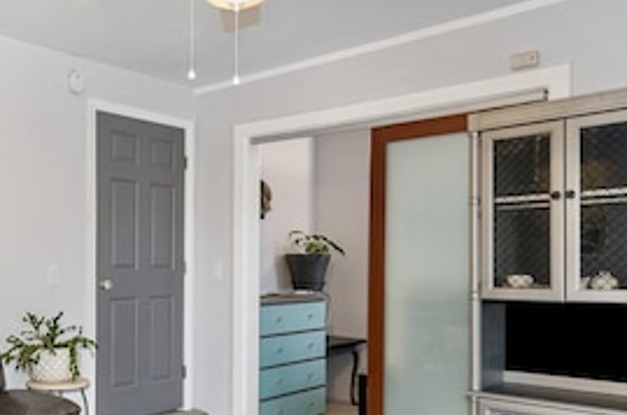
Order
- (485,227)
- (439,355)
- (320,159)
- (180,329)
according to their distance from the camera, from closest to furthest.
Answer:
(485,227) < (439,355) < (180,329) < (320,159)

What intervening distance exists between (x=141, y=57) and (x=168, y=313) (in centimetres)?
175

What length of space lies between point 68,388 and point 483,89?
8.56ft

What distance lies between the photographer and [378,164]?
407 cm

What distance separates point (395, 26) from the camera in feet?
12.5

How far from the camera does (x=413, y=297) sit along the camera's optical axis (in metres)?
3.94

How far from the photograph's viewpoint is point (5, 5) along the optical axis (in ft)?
10.5

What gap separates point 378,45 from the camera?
4063 mm

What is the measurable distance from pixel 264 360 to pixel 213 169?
141 cm

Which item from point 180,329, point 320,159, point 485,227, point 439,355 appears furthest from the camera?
point 320,159

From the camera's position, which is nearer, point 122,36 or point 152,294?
point 122,36

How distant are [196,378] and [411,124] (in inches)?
89.5

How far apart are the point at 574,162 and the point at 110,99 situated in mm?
2718

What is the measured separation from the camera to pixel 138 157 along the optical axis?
4.47 metres

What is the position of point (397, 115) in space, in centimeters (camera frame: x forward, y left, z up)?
(399, -43, 50)

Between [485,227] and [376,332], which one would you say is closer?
[485,227]

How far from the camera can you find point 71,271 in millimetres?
3951

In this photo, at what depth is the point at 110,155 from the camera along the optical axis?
4.27m

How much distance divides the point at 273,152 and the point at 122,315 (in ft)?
8.09

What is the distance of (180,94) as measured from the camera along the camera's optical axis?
15.8 ft

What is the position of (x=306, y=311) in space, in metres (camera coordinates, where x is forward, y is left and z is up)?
(5.20, 0.08, -0.81)

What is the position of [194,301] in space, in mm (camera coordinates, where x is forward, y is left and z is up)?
(4748, 872, -687)

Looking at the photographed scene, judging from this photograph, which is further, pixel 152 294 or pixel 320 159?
pixel 320 159
